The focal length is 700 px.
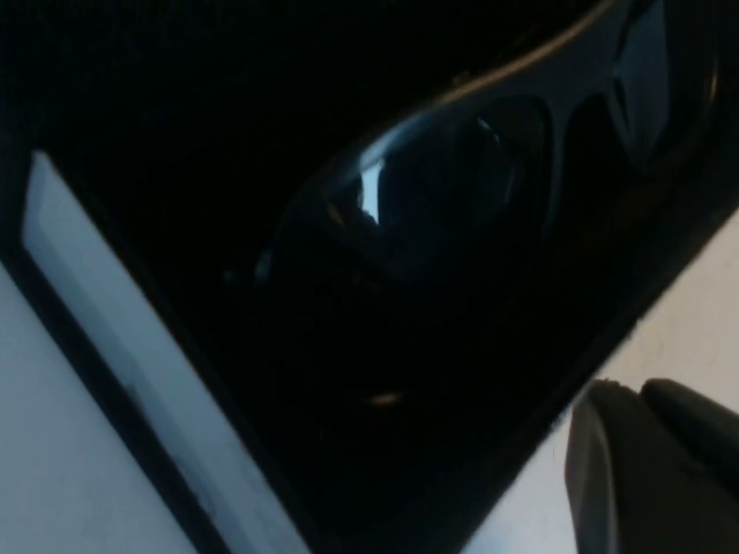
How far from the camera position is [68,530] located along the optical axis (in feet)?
0.414

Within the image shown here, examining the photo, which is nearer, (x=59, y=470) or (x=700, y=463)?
(x=700, y=463)

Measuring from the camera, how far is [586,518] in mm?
105

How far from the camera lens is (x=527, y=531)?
0.168 m

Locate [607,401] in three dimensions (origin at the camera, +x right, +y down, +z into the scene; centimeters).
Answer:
(3.6, 1.7, 10.3)

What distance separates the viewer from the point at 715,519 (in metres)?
0.073

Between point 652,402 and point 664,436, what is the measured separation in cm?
1.1

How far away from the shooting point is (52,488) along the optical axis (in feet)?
0.415

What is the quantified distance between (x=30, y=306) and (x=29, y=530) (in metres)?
0.040

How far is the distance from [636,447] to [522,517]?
0.287 ft

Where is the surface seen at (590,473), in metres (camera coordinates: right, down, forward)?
(0.033, 0.027, 0.102)

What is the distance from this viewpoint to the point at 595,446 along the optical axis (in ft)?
0.326

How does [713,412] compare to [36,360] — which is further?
[36,360]

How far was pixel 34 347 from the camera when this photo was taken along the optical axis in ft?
0.428

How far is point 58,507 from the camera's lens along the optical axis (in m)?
0.126

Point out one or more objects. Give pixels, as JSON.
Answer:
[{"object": "glasses", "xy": [485, 173]}]

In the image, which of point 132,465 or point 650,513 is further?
point 132,465
